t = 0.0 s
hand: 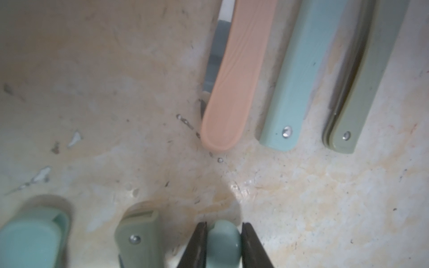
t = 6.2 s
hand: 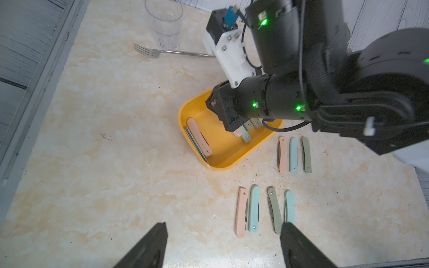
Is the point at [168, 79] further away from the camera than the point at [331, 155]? No
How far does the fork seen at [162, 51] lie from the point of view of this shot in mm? 408
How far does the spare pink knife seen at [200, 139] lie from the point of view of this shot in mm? 352
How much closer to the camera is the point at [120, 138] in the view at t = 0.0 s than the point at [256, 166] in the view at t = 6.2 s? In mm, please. 314
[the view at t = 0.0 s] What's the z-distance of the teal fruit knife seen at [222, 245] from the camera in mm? 79
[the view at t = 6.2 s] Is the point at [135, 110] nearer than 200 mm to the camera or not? No
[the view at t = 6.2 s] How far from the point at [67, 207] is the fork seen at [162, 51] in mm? 382
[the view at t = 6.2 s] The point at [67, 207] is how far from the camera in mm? 268
